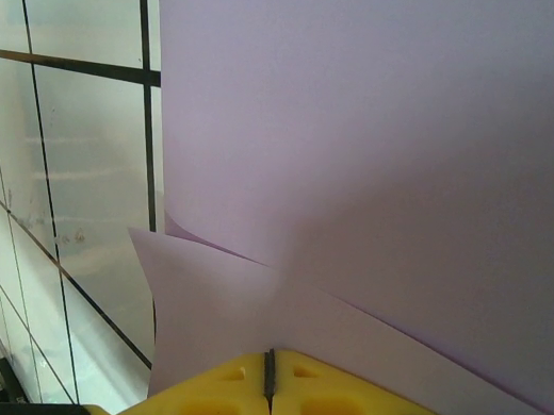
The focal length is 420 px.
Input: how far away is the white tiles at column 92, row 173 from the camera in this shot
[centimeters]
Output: Roughly 15.3 cm
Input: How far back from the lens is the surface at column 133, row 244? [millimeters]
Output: Roughly 138 mm
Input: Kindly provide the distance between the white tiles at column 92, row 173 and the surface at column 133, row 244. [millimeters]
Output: Roughly 35 mm
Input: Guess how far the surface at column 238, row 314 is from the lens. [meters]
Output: Roughly 0.101 m
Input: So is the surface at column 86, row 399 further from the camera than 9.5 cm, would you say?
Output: Yes
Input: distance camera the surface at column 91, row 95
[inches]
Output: Roughly 5.5 in
